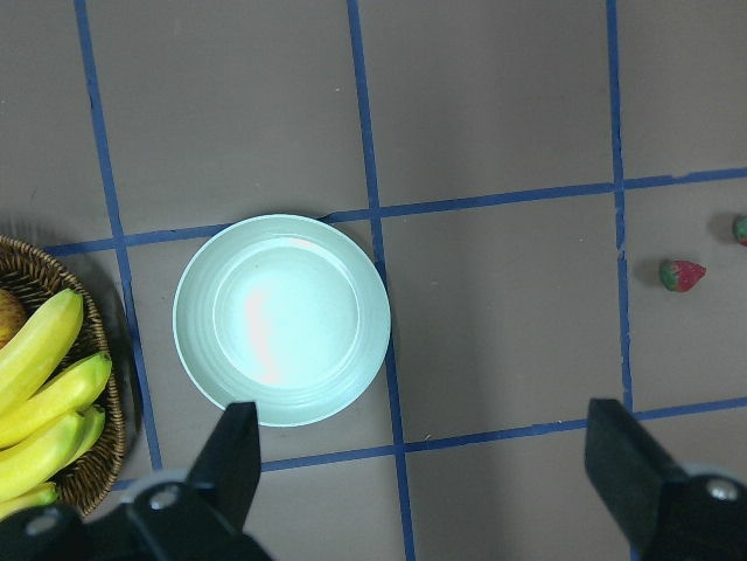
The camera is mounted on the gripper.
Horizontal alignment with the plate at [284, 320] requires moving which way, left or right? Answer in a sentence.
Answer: Relative to the gripper, the plate at [284, 320] is on the left.
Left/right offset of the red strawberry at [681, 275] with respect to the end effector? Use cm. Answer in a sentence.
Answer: The lateral move that lines the hand up with the red strawberry at [681, 275] is 26.2 cm right.
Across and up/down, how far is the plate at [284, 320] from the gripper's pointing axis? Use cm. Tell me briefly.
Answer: Shift 11.2 cm left and 7.4 cm down.
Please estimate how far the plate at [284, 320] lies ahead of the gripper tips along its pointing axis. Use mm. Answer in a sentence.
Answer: The approach-axis offset between the TCP and the plate at [284, 320] is 346 mm.
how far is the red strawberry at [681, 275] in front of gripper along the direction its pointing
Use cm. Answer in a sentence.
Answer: To be level with the red strawberry at [681, 275], the gripper must still advance 36.3 cm.
